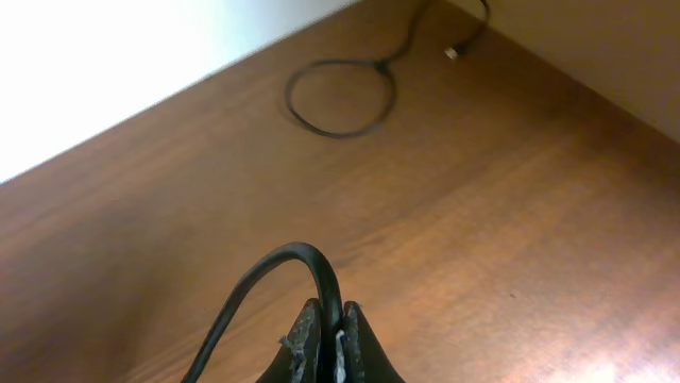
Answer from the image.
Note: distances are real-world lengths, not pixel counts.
What is the Euclidean distance between the spot at pixel 87,62 and the spot at pixel 277,220? 35.8 centimetres.
Which one is less deep in the scene, the spot at pixel 539,194 or the spot at pixel 87,62? The spot at pixel 539,194.
How far is the spot at pixel 119,128 from me, looking through this camera? 56.3 centimetres.
